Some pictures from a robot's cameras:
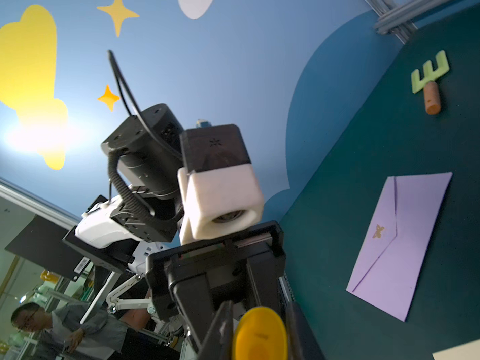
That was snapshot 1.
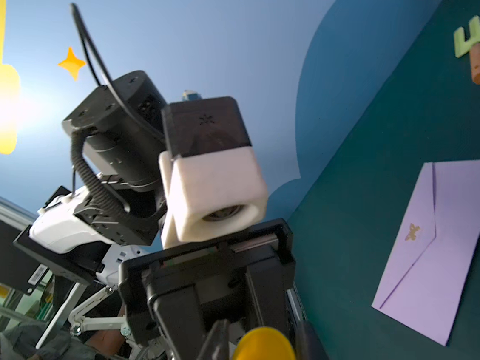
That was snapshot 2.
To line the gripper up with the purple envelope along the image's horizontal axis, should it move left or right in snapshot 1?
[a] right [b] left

a

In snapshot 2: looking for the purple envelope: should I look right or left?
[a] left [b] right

b

